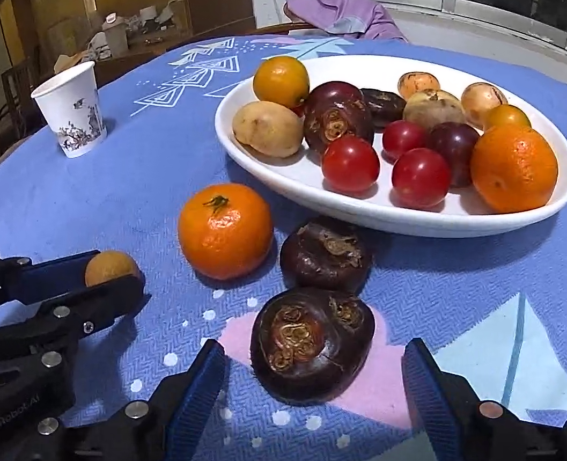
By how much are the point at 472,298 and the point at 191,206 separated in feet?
0.450

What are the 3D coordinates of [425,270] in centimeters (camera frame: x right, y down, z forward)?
(6.8, 1.9, 14.8)

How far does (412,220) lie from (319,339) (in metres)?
0.059

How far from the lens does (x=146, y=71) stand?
467 millimetres

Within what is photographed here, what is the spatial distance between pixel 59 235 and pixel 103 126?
156 mm

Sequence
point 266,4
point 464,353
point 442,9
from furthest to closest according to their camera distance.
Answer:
point 266,4 → point 442,9 → point 464,353

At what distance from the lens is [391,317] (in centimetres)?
13.3

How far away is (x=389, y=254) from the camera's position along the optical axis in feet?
0.523

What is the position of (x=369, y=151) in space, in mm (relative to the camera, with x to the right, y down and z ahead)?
(44, -42, 164)

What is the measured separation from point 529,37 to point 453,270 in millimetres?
1360

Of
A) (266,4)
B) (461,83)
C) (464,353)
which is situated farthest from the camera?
(266,4)

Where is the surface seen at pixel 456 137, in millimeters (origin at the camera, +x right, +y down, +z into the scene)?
(93, -53, 158)

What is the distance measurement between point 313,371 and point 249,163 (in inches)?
3.91

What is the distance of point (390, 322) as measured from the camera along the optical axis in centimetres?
13.2

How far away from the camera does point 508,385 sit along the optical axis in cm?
10.2

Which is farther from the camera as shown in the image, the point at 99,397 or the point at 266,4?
the point at 266,4

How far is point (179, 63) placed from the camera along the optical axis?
0.467 metres

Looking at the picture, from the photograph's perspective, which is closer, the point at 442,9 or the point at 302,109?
the point at 302,109

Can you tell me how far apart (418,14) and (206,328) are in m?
1.366

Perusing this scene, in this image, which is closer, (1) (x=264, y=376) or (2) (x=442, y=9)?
(1) (x=264, y=376)

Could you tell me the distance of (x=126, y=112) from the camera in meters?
0.350

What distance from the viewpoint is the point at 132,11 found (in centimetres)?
131.0

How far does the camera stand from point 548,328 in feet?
0.378
